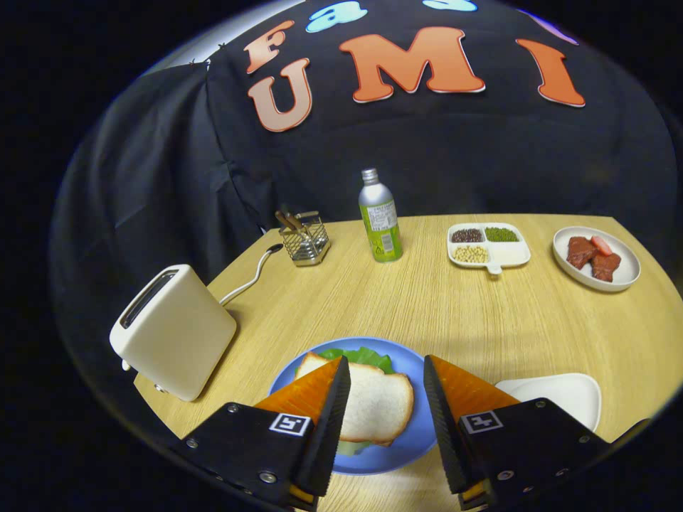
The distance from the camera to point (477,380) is 8.6 cm.
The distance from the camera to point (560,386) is 12.3 cm.
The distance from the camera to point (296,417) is 6.6 cm.
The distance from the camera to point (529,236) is 38.7 cm.
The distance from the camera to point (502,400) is 6.2 cm.
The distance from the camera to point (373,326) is 32.9 cm.
